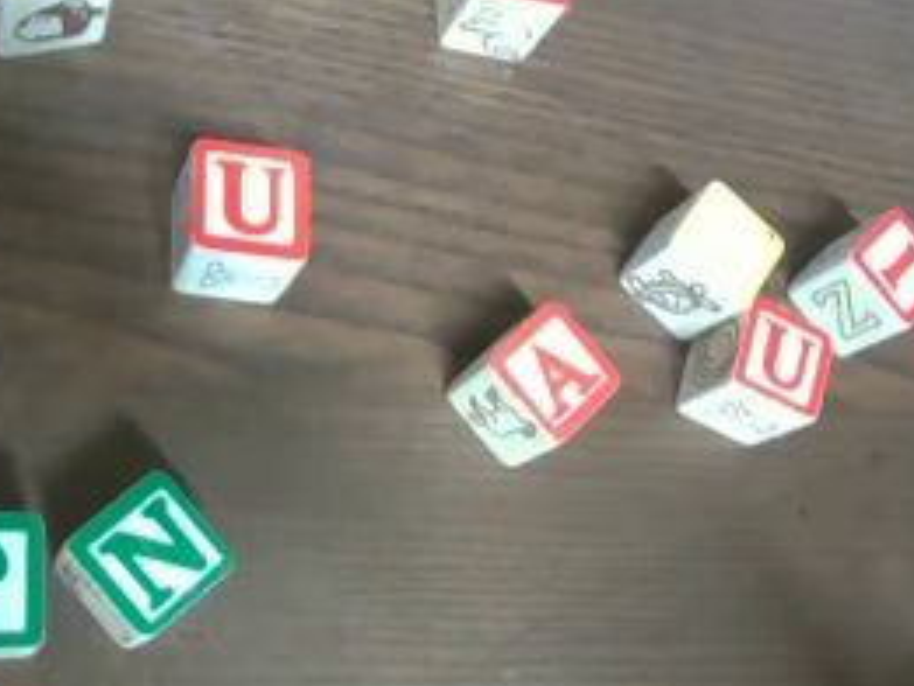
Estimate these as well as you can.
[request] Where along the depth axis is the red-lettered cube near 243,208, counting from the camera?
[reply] roughly 28.6 cm
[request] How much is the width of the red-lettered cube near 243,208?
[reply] roughly 3.4 cm
